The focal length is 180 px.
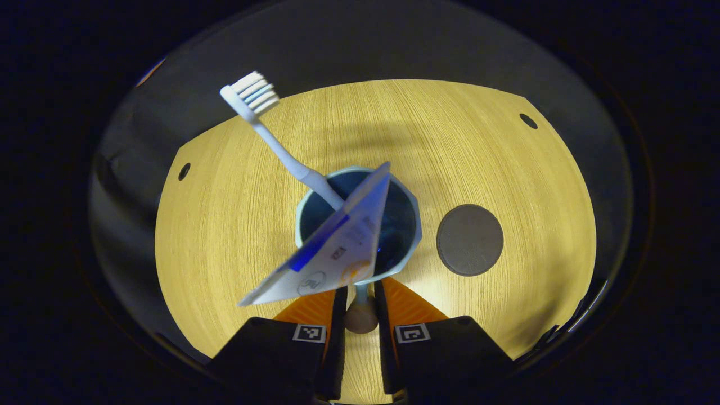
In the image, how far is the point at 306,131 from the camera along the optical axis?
10.82 inches

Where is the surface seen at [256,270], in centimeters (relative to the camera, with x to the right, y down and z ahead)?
(-15.3, 10.6, 21.9)

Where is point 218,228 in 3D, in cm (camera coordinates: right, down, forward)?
(-25.6, 4.3, 25.0)

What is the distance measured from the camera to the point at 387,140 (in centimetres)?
24.9

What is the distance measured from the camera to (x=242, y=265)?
0.224 metres

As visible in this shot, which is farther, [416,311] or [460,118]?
[460,118]

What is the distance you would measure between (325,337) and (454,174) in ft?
0.813

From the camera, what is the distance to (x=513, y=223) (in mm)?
185

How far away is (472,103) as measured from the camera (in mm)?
262

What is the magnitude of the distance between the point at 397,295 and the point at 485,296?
0.557 feet

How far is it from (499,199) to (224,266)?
1.475ft

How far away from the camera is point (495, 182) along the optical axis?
209mm

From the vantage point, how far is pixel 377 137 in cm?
25.3

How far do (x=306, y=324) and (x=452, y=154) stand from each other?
277mm

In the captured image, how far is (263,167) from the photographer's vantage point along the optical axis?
0.272m

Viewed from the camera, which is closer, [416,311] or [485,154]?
[416,311]

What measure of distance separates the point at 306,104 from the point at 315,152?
0.151 m

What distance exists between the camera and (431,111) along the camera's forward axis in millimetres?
260

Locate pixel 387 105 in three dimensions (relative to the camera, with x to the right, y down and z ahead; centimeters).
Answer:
(5.0, -20.7, 27.2)

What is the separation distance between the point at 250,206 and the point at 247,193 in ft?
0.099

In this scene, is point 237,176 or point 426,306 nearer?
point 426,306
